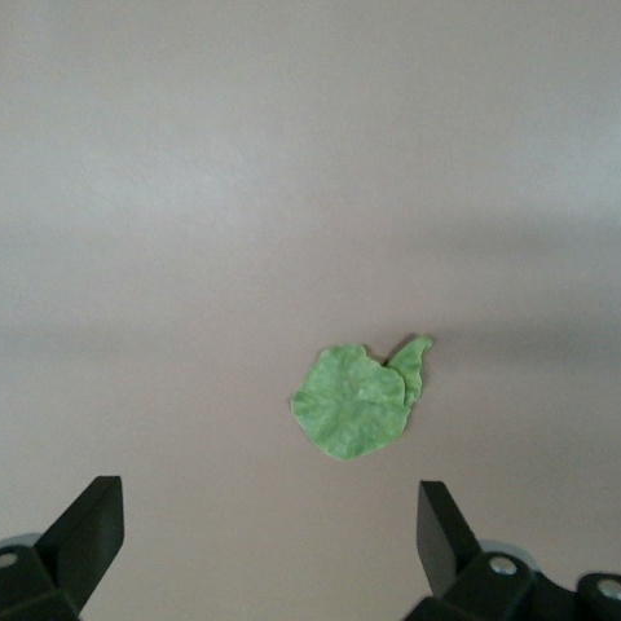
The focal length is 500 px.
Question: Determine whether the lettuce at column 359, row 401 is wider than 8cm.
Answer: yes

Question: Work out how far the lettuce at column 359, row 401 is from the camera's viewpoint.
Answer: I'd estimate 0.47m.

